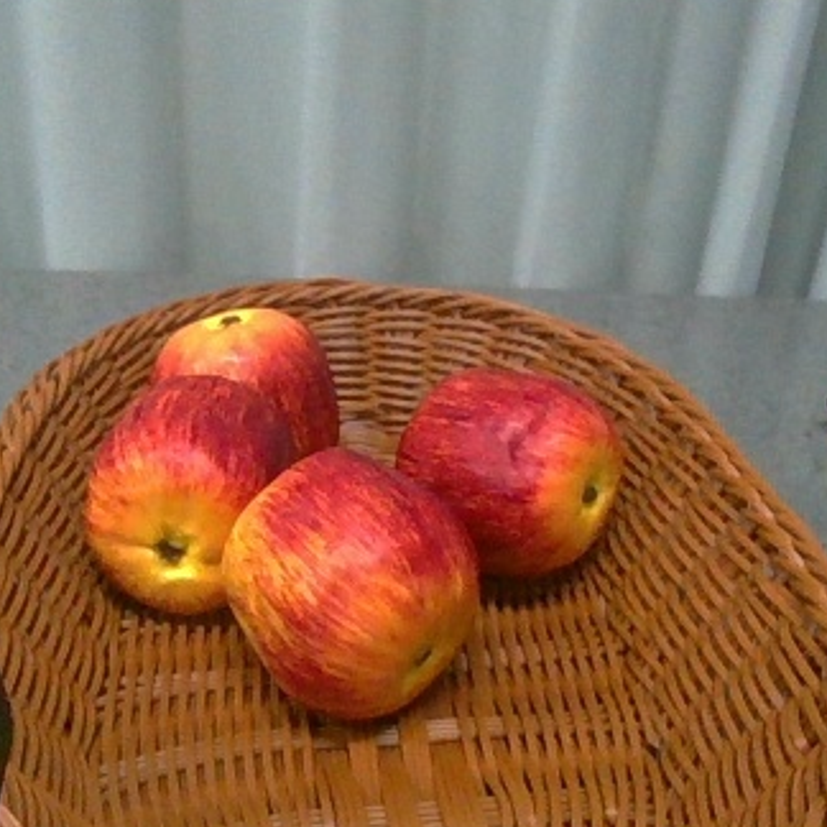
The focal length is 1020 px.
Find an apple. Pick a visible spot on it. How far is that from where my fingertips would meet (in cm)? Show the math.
Where the fingertips would meet: at (417, 682), depth ≈ 10.2 cm
Apple: at (348, 565), depth ≈ 25.9 cm
Forward = object depth − fingertip depth = 25.9 − 10.2 = 15.7 cm
Right of the fingertips ≈ -0.4 cm
Down from the fingertips ≈ 0.3 cm
Distance = √(forward² + right² + down²) = √(15.7² + (-0.4)² + 0.3²) = 15.7 cm
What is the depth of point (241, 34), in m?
0.610
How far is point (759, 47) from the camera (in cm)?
58.5
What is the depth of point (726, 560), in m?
0.299
